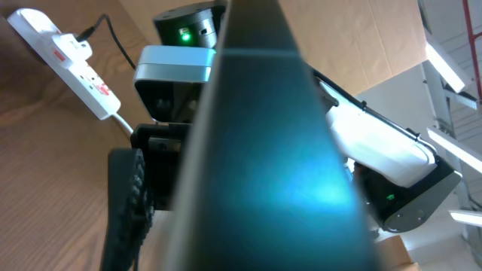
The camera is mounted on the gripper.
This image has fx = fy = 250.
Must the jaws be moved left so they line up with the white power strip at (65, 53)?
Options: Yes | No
Yes
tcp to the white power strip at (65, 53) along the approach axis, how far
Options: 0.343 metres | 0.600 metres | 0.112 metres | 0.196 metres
0.343 metres
